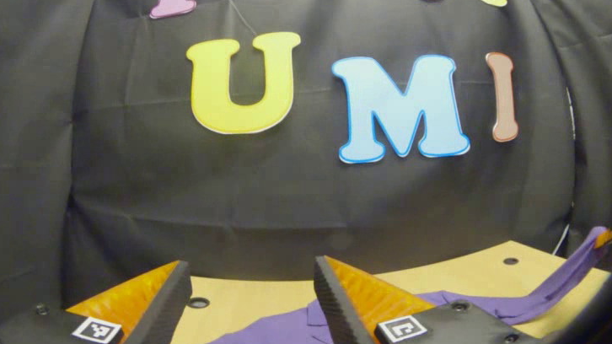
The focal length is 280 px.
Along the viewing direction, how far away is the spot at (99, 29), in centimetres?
The distance from the camera to the spot at (99, 29) is 76.8 centimetres.
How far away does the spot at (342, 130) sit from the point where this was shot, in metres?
In camera coordinates, the spot at (342, 130) has a depth of 0.736 metres.
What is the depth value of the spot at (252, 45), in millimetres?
From the viewpoint of this photo, the spot at (252, 45) is 751 millimetres away.
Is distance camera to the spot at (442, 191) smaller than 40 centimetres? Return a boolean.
False
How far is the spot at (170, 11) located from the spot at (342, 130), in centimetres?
The distance from the spot at (170, 11) to the spot at (342, 130) is 83.7 centimetres.
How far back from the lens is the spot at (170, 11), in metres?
From the viewpoint of this photo, the spot at (170, 11) is 0.770 metres away.
